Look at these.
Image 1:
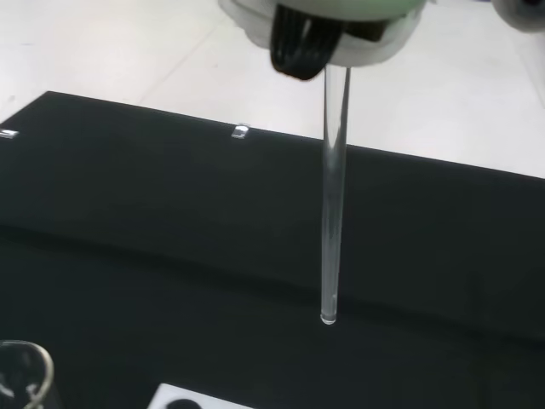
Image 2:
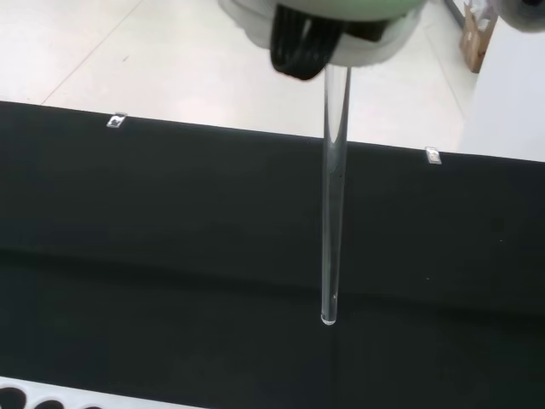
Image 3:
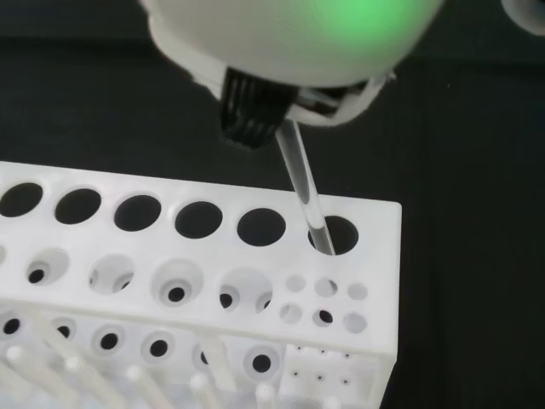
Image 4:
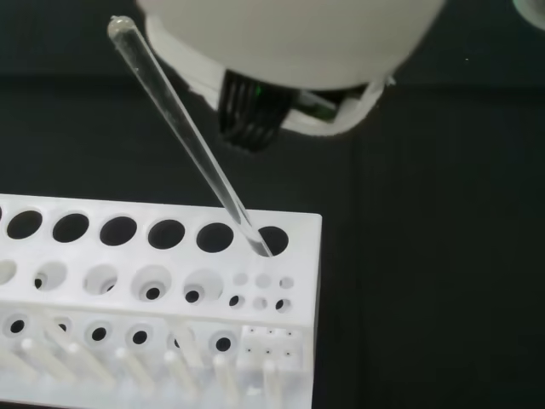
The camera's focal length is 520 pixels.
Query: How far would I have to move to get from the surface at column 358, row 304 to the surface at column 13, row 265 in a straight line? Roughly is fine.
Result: 22 centimetres
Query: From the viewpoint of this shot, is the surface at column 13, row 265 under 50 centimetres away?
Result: yes
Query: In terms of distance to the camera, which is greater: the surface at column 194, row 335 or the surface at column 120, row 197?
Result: the surface at column 120, row 197
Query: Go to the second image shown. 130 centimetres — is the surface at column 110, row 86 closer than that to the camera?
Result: no
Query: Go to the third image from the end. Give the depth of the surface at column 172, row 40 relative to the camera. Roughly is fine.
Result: 308 centimetres
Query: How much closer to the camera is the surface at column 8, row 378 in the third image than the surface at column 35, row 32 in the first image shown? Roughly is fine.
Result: 278 centimetres
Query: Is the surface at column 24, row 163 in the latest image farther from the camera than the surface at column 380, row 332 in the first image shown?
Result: no
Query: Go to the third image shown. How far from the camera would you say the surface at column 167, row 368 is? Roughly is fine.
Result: 28 centimetres
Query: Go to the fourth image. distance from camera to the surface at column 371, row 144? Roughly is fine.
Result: 45 centimetres
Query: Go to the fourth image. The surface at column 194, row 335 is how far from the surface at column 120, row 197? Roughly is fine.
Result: 14 centimetres
